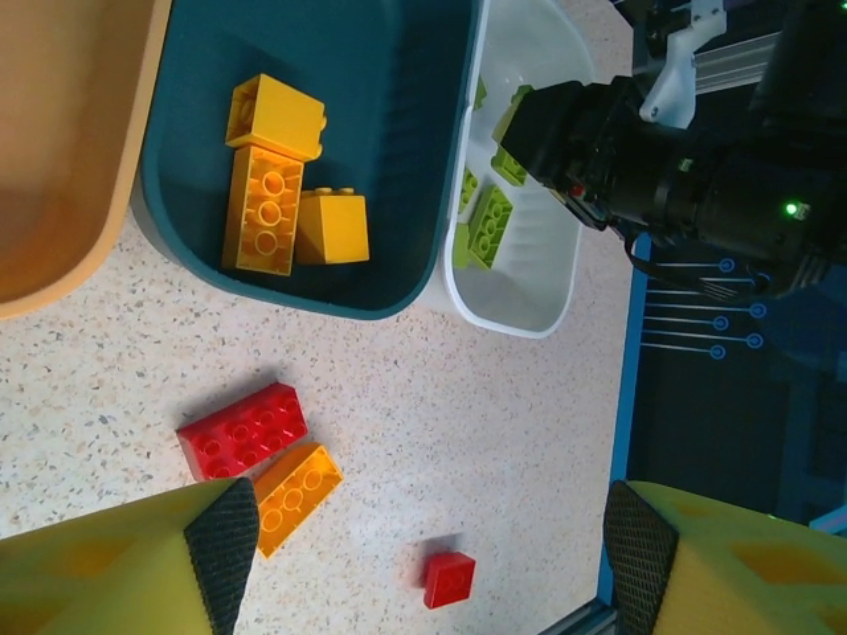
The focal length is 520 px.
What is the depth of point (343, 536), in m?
0.356
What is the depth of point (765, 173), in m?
0.241
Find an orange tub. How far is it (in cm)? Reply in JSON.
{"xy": [77, 58], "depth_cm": 22.5}
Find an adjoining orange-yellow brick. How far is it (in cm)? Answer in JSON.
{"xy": [266, 185], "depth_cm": 27.6}
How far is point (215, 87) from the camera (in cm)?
27.0
